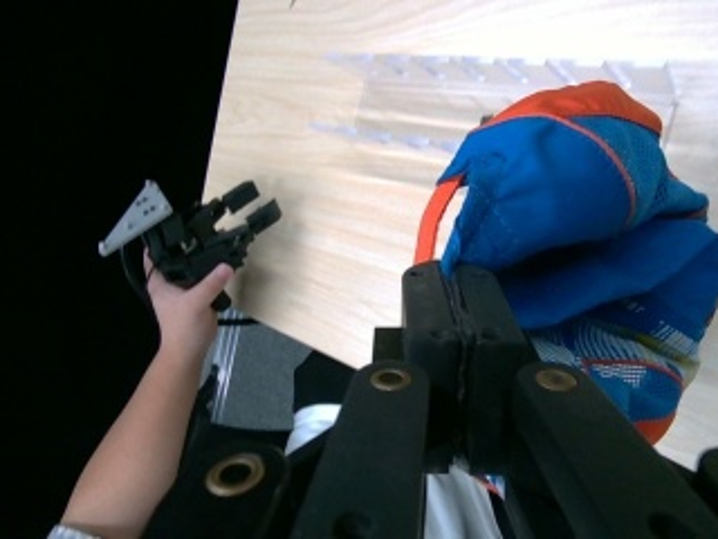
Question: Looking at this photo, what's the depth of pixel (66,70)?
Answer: 107.3 cm

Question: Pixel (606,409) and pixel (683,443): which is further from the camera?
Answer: Pixel (683,443)

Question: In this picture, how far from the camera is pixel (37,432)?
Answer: 126.8 cm

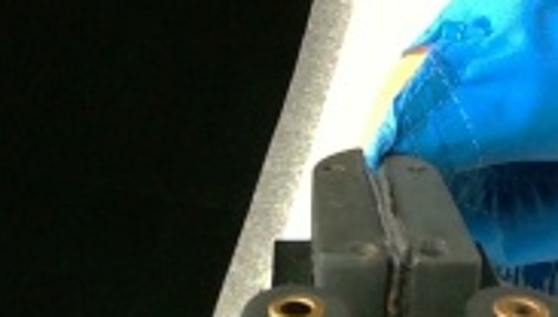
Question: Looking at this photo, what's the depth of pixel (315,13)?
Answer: 140.8 cm

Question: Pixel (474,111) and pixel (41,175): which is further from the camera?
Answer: Pixel (41,175)

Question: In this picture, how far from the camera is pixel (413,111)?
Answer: 13.4 cm

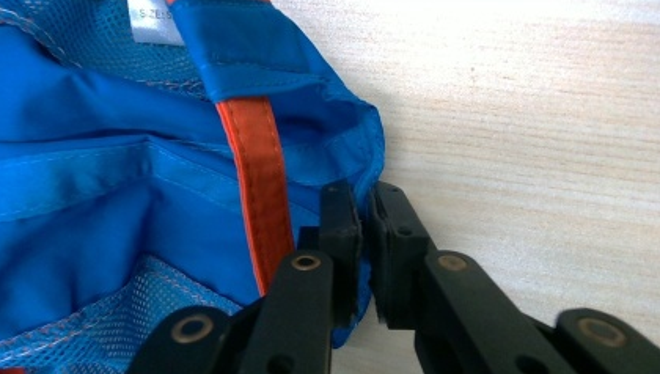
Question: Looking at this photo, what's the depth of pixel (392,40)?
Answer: 10.2 cm

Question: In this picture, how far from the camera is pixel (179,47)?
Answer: 11.2 cm

